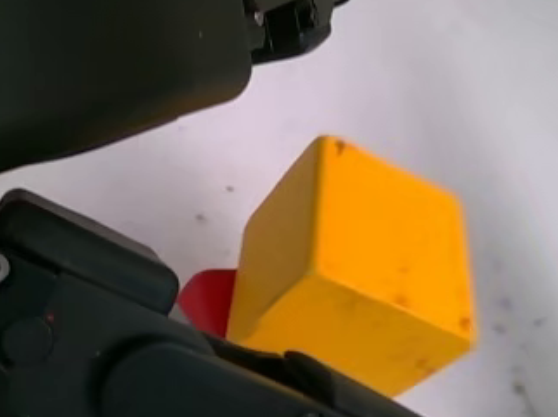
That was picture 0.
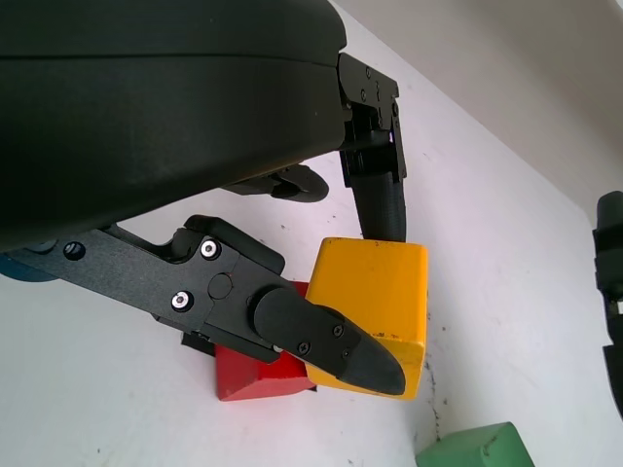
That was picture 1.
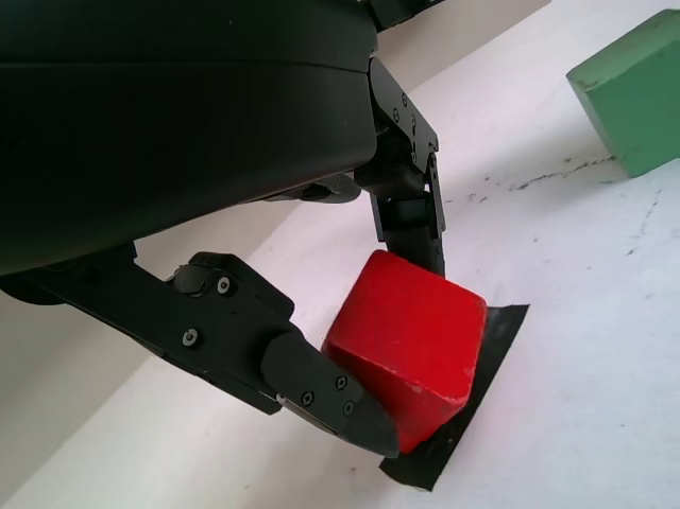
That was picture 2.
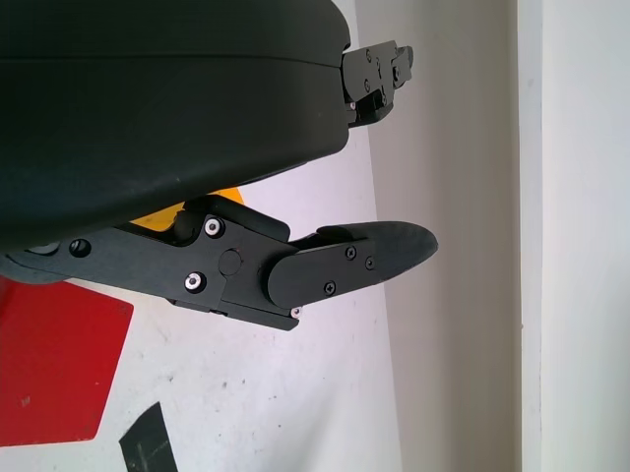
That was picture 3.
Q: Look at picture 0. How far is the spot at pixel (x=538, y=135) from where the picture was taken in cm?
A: 44.2
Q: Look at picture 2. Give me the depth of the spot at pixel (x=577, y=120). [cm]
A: 26.1
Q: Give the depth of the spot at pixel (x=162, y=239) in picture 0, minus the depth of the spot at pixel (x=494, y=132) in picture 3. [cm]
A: -25.5
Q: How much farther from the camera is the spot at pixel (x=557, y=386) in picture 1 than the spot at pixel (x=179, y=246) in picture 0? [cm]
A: 15.0
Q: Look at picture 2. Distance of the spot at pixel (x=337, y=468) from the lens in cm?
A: 16.7
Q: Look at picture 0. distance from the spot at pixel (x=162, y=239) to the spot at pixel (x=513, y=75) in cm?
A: 30.5
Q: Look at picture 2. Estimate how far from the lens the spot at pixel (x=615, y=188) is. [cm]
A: 18.7
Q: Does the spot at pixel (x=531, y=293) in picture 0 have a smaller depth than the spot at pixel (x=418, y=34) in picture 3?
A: yes
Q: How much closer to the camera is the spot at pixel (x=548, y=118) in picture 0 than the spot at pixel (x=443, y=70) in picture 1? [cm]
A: 7.3
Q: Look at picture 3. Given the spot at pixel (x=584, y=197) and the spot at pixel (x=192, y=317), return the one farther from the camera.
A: spot at pixel (x=584, y=197)
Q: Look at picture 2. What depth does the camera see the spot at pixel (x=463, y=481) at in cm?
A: 13.0
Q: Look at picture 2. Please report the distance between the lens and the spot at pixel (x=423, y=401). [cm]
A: 12.0
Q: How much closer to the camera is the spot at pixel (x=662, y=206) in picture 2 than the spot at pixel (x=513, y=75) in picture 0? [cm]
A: 30.3
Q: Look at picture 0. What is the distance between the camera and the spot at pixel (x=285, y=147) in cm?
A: 31.4
